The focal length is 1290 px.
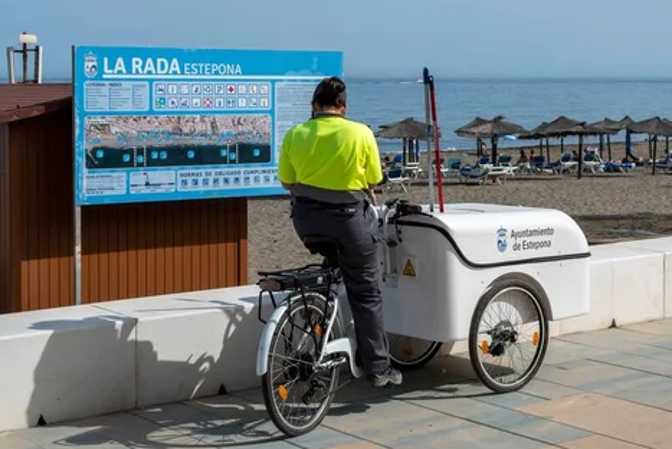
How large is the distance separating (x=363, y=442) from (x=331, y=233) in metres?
1.07

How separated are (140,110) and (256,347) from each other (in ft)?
7.20

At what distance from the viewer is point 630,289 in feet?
30.9

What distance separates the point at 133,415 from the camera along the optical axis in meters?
6.87

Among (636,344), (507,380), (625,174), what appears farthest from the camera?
(625,174)

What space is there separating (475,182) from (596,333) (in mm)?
31534

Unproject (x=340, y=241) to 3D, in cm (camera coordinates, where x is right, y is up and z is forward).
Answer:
(2, -9, 663)

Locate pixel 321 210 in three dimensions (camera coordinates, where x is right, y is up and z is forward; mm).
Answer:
(-74, 71, 6650)

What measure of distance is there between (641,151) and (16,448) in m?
64.7

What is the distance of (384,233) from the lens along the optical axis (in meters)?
7.23

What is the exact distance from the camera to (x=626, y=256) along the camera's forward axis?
30.8 feet

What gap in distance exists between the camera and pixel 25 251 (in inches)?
350

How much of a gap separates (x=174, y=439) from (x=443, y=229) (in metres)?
1.83

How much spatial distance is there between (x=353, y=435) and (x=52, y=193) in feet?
11.4

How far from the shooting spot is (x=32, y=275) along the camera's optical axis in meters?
8.93

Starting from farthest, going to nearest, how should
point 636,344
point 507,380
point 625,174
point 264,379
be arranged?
point 625,174 → point 636,344 → point 507,380 → point 264,379

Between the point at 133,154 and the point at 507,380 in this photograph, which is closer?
the point at 507,380

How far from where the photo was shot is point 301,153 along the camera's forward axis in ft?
21.8

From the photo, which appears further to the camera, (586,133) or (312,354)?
(586,133)

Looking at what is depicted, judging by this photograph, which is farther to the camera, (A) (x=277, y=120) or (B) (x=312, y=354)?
(A) (x=277, y=120)

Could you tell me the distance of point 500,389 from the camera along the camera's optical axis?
23.9 feet

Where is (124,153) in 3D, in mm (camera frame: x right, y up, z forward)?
(-1440, 485, 8774)

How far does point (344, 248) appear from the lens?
6.64m
